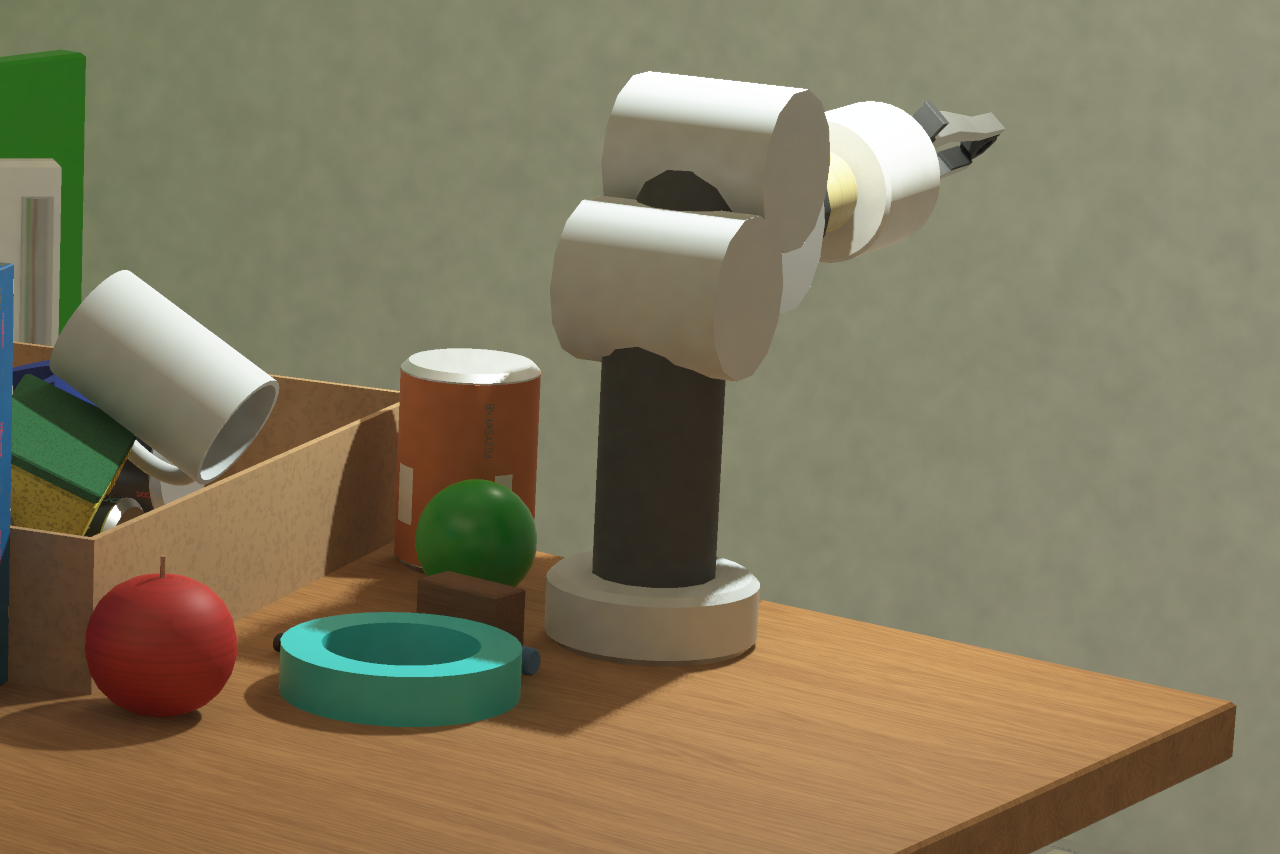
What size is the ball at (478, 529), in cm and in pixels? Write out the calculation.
Actual span ≈ 6.1 cm
Edges: (418, 522), (536, 537)
Span in the image = √((536 − 418)² + (537 − 522)²) = 119 px
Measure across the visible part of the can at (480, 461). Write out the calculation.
Actual span ≈ 7.3 cm
Edges: (397, 459), (536, 464)
Span in the image = √((536 − 397)² + (464 − 459)²) = 139 px
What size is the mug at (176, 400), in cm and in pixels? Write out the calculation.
Actual span ≈ 11.6 cm
Edges: (69, 320), (244, 451)
Span in the image = √((244 − 69)² + (451 − 320)²) = 219 px
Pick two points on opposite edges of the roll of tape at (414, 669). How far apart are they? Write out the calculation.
Actual span ≈ 11.3 cm
Edges: (280, 669), (521, 669)
Span in the image = 521 − 280 = 241 px
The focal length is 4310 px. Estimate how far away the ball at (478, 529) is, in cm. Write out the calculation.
Depth = focal length × actual span / span in the image = 4310 × 6.1 / 119 = 220.9 cm
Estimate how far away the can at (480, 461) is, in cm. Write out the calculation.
Depth = focal length × actual span / span in the image = 4310 × 7.3 / 139 = 226.4 cm
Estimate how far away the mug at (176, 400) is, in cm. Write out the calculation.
Depth = focal length × actual span / span in the image = 4310 × 11.6 / 219 = 228.3 cm
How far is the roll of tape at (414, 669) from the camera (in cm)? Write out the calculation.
Depth = focal length × actual span / span in the image = 4310 × 11.3 / 241 = 202.1 cm
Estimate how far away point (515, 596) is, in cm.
212.0
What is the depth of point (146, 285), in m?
2.206
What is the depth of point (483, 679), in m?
2.011
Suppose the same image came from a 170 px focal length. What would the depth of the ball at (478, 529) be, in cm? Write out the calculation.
Depth = focal length × actual span / span in the image = 170 × 6.1 / 119 = 8.7 cm
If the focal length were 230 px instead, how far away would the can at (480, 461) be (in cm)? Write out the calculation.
Depth = focal length × actual span / span in the image = 230 × 7.3 / 139 = 12.1 cm
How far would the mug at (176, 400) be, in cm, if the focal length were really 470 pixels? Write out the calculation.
Depth = focal length × actual span / span in the image = 470 × 11.6 / 219 = 24.9 cm
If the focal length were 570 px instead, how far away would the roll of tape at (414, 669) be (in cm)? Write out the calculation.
Depth = focal length × actual span / span in the image = 570 × 11.3 / 241 = 26.7 cm
